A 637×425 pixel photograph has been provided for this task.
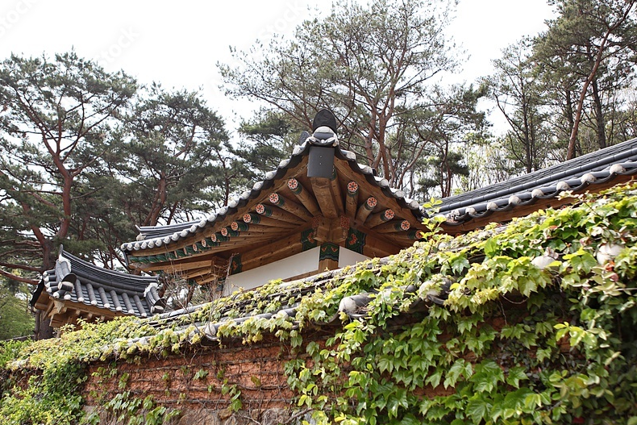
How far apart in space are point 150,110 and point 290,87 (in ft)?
29.1

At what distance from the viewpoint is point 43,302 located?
511 inches

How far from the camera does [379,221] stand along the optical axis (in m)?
6.85

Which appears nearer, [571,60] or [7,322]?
[571,60]

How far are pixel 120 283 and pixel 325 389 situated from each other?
11945 millimetres

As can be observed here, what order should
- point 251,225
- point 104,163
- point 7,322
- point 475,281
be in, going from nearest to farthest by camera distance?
point 475,281, point 251,225, point 104,163, point 7,322

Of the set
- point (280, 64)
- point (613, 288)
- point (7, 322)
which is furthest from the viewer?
point (7, 322)

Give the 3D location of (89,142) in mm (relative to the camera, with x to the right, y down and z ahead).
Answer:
(-10571, -3246, 22174)

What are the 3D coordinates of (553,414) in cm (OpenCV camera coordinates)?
(104, 90, 220)

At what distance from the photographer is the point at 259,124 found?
23.1 meters

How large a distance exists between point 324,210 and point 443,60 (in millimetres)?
14408

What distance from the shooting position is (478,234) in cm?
302

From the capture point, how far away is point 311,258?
7.10 metres

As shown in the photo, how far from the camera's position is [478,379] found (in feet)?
8.35

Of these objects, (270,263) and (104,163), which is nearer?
(270,263)

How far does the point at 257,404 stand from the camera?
12.8 feet

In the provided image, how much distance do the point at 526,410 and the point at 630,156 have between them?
4972mm

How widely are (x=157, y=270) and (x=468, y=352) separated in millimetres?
7491

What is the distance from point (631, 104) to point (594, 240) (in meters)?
24.0

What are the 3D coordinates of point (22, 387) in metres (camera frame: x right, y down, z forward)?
(-5.45, 3.21, 8.80)

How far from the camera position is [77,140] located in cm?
2203

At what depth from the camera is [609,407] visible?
2.08 meters

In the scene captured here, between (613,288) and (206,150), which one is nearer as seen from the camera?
(613,288)
